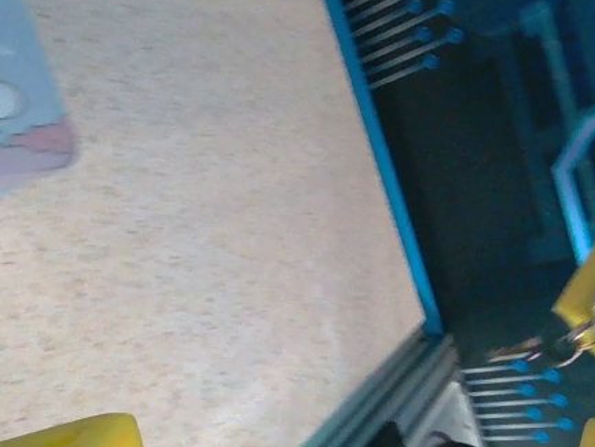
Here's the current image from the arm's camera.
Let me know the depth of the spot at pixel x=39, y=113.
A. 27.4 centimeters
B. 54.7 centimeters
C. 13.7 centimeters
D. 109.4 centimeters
A

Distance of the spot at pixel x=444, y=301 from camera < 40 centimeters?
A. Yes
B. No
B

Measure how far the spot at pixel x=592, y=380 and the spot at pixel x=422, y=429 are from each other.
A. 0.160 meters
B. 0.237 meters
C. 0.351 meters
B

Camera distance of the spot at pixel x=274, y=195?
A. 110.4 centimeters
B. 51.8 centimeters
B

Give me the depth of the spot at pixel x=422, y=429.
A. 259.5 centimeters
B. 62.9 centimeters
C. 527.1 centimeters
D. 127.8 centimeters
B

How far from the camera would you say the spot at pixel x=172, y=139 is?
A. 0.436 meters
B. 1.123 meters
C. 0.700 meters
A

